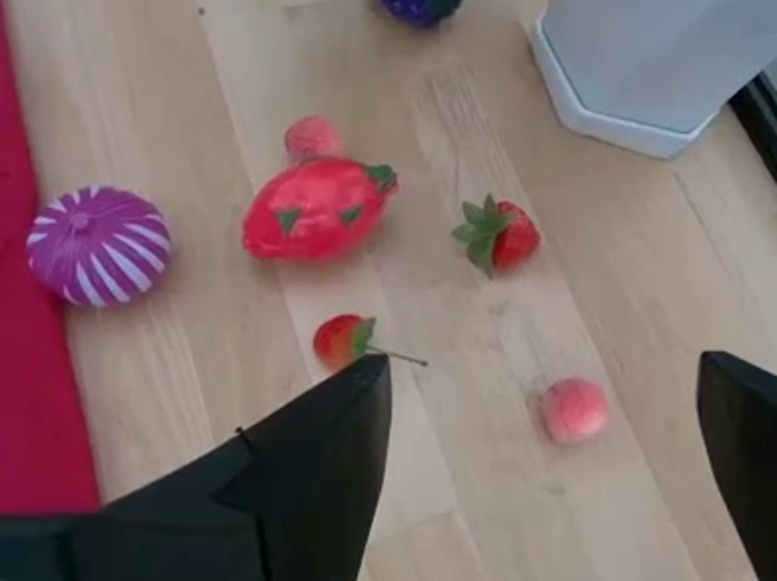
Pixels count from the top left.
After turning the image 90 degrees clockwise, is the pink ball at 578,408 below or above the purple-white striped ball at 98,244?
Below.
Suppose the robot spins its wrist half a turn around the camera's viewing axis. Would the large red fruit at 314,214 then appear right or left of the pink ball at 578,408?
Right.
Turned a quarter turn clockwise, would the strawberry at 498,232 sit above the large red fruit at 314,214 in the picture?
No.
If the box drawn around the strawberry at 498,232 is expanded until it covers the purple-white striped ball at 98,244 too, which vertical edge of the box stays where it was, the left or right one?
Right.
